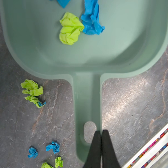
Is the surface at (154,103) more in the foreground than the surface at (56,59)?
no
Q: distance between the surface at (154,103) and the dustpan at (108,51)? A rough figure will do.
8 in
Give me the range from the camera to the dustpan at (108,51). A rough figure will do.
4 in
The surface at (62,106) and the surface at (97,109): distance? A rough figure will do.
7 in
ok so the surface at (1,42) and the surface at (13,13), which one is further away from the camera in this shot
the surface at (1,42)
